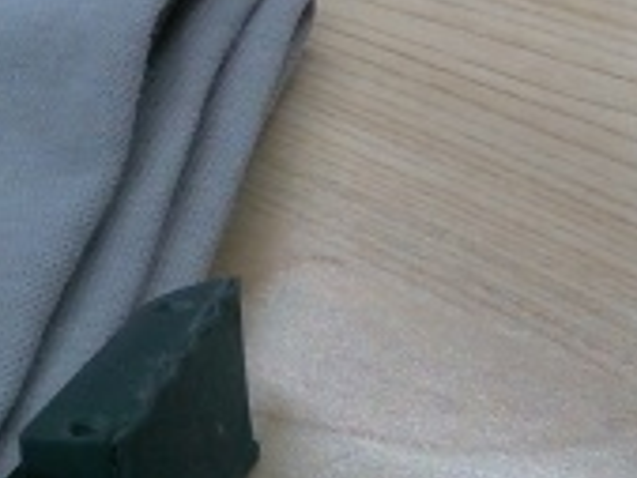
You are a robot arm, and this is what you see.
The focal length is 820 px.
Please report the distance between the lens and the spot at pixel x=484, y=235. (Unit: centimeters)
Roughly 12.1 cm from the viewpoint.
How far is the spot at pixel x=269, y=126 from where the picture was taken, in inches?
Maybe 5.4 in.
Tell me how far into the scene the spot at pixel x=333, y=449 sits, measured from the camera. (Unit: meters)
0.107 m from the camera.
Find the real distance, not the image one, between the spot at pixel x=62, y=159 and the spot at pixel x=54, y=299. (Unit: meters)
Around 0.017 m.
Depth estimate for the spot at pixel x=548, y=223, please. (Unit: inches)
Estimated at 4.7 in.
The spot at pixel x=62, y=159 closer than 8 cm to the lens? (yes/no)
No
